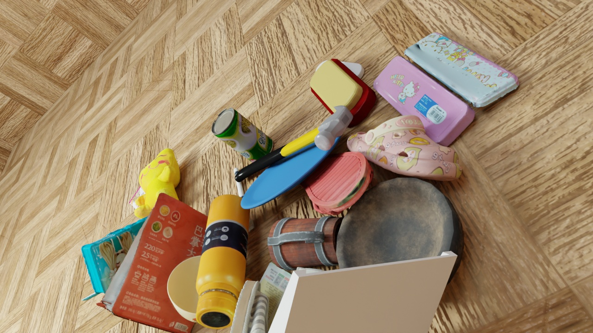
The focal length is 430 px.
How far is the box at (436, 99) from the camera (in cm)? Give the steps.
Edges: (392, 59), (465, 128)
Actual size across the view ≈ 16.0 cm
Size in pixels = √((465 - 392)² + (128 - 59)²) = 100 px
Depth = focal length · actual size / size in pixels = 430 · 16.0 / 100 = 68.8 cm
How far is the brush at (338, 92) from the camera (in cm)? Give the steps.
Edges: (317, 67), (367, 116)
Actual size across the view ≈ 13.2 cm
Size in pixels = √((367 - 317)² + (116 - 67)²) = 70 px
Depth = focal length · actual size / size in pixels = 430 · 13.2 / 70 = 81.1 cm
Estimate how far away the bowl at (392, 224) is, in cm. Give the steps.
Edges: (337, 233), (463, 233)
Actual size across the view ≈ 16.1 cm
Size in pixels = 463 - 337 = 126 px
Depth = focal length · actual size / size in pixels = 430 · 16.1 / 126 = 54.9 cm
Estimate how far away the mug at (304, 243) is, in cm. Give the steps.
Edges: (267, 243), (336, 243)
Actual size across the view ≈ 10.2 cm
Size in pixels = 336 - 267 = 69 px
Depth = focal length · actual size / size in pixels = 430 · 10.2 / 69 = 63.6 cm
